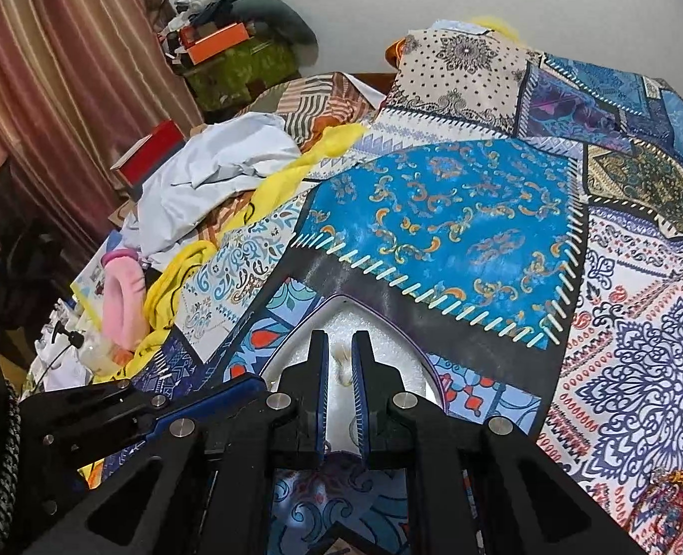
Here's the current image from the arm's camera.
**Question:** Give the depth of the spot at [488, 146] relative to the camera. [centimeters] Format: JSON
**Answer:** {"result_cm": 27.9}

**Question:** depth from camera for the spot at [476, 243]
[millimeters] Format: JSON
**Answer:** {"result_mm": 208}

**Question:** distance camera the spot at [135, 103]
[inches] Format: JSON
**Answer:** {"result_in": 45.6}

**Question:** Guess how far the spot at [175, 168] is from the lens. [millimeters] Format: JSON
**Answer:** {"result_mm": 655}

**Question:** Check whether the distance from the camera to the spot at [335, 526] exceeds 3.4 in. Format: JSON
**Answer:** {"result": true}

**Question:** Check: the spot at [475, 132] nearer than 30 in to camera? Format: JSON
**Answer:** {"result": true}

